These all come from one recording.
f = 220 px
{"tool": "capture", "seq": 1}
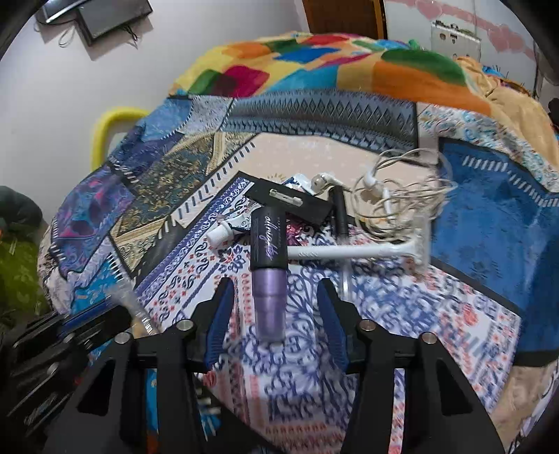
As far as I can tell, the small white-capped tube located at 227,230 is 17.0 cm from the camera.
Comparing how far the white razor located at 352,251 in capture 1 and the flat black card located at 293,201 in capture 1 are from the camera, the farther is the flat black card.
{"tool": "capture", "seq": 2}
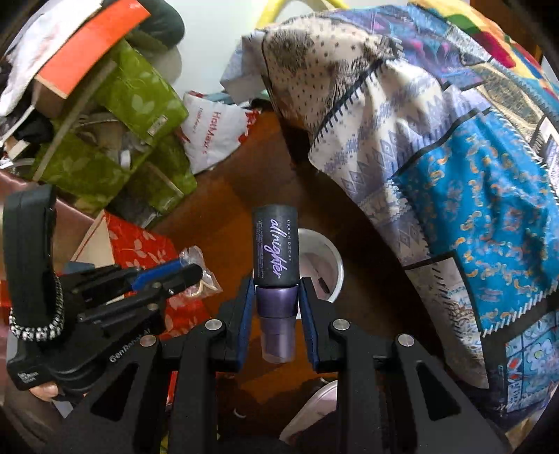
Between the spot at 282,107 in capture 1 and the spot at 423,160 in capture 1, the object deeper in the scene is the spot at 282,107 in capture 1.
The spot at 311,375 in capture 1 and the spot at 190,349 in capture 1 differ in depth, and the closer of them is the spot at 190,349 in capture 1.
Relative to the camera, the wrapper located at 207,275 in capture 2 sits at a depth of 18.7 cm.
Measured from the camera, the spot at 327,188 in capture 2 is 66.1 cm away.
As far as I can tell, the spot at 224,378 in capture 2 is 56.5 cm from the camera.
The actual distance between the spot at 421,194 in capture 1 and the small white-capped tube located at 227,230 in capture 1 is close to 16.9 cm.
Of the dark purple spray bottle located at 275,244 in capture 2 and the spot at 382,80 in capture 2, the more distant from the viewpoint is the spot at 382,80 in capture 2.
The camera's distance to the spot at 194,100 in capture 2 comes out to 62.4 cm.
